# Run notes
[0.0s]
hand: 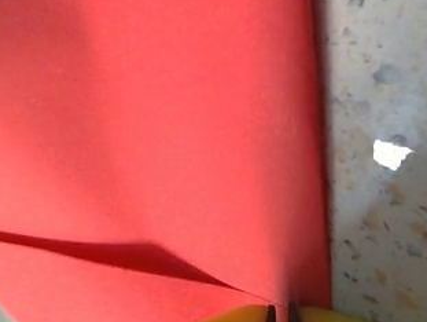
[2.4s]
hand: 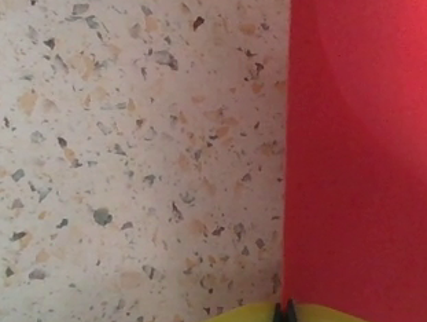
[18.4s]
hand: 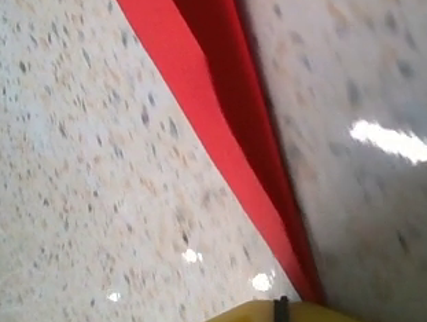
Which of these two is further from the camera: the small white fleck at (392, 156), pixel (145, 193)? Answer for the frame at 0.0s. Pixel (145, 193)
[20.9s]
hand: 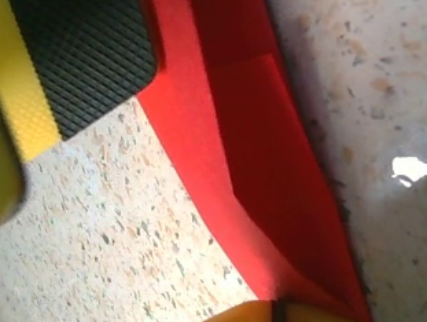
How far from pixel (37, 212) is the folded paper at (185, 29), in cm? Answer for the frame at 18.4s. 13.1cm
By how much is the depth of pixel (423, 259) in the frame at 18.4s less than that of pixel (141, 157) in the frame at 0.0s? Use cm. 3.5cm
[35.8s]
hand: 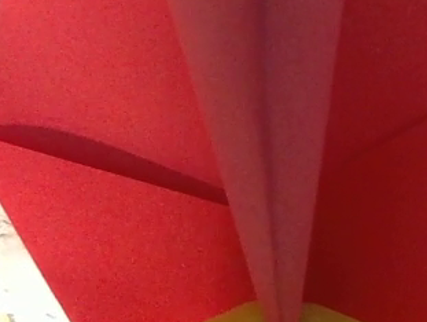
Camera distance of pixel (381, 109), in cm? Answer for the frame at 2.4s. 12.3cm
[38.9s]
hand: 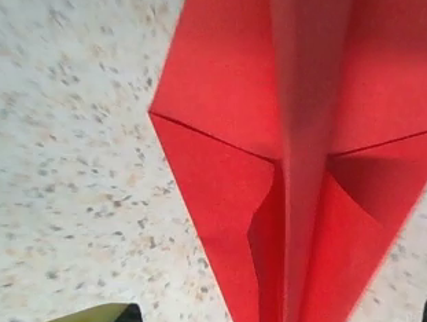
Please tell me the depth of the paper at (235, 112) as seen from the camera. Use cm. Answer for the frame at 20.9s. 7.9cm
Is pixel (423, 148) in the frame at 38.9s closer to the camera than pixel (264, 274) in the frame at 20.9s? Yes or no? No
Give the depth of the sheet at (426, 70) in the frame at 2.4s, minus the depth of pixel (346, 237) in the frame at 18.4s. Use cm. 4.7cm
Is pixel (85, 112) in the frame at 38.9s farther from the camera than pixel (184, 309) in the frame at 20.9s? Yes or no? Yes
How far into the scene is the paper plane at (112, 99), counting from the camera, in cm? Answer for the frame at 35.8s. 9.4cm
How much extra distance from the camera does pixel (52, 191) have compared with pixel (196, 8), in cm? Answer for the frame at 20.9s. 11.5cm
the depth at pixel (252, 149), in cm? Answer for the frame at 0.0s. 8.2cm
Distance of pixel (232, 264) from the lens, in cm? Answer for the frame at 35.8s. 9.7cm
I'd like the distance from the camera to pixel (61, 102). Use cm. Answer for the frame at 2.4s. 11.4cm
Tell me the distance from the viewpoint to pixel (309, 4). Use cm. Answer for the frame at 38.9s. 19.1cm
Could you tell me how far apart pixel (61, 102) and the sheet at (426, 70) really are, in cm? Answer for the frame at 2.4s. 8.5cm
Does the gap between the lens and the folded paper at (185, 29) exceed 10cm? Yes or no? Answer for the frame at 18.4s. No
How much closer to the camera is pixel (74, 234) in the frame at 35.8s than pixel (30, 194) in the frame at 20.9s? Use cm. 11.3cm
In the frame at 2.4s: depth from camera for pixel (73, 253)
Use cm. 11.3cm
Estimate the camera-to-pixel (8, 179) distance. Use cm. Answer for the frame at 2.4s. 11.0cm
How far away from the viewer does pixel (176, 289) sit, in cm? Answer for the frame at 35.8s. 10.0cm
